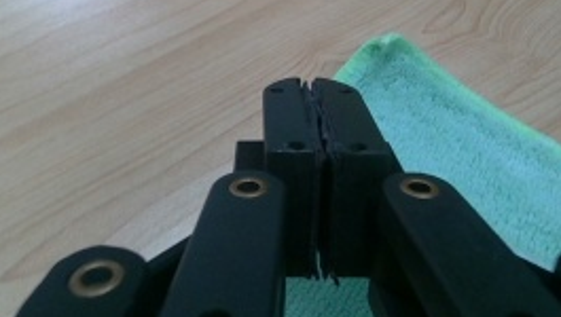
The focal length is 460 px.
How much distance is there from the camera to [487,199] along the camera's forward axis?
176 mm

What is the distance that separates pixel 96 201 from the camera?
0.512 ft

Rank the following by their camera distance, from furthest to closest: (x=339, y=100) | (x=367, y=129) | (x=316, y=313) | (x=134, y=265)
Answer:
(x=316, y=313) → (x=339, y=100) → (x=367, y=129) → (x=134, y=265)

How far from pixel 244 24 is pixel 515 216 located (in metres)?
0.136

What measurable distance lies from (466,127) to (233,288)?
0.513 ft

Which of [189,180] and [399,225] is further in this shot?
[189,180]

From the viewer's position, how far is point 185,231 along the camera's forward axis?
0.155 m

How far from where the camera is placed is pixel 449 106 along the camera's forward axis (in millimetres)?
191

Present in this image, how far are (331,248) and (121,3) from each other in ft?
0.528

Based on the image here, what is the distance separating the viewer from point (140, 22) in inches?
7.70

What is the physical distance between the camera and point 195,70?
0.613ft

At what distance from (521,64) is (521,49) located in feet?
0.034

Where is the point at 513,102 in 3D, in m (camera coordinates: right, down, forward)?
(0.103, -0.025, 0.202)

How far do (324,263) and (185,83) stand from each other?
114 millimetres

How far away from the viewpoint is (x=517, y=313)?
5.5cm

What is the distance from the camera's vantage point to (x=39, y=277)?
0.467ft

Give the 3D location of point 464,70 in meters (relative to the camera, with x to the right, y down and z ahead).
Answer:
(0.084, -0.040, 0.206)

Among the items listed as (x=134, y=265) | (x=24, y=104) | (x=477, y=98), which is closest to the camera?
(x=134, y=265)

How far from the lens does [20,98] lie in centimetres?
17.0

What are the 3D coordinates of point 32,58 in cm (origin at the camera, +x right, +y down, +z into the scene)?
(-9.9, -4.0, 18.0)

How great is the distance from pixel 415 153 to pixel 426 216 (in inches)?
4.37

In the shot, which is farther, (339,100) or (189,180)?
(189,180)

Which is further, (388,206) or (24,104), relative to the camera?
(24,104)
